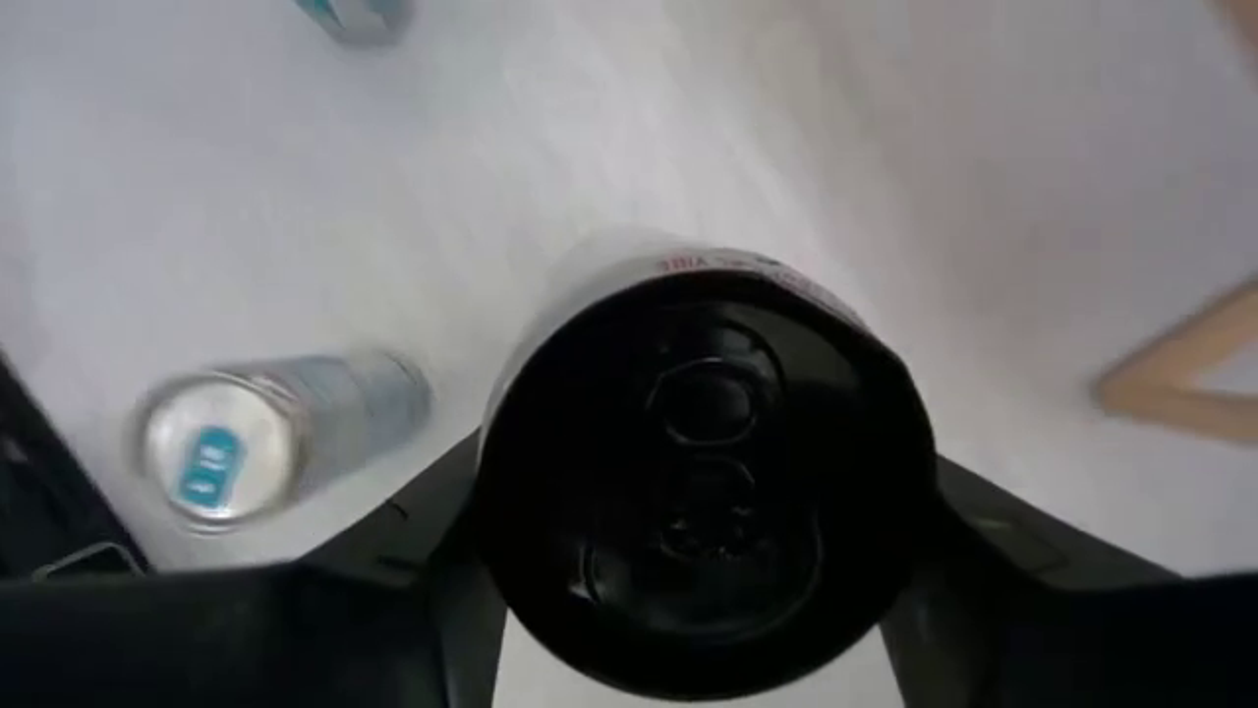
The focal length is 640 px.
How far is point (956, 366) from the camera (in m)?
0.325
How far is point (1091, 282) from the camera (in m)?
0.322
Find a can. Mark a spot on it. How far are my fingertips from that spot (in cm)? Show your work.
Where the fingertips would meet: at (688, 463), depth ≈ 10.9 cm
Can: at (256, 429), depth ≈ 19.4 cm
Forward = object depth - fingertip depth = 19.4 - 10.9 = 8.5 cm
Right of the fingertips ≈ -12.4 cm
Down from the fingertips ≈ 0.4 cm
Total distance = √(forward² + right² + down²) = √(8.5² + (-12.4)² + 0.4²) = 15.0 cm
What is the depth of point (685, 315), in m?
0.081
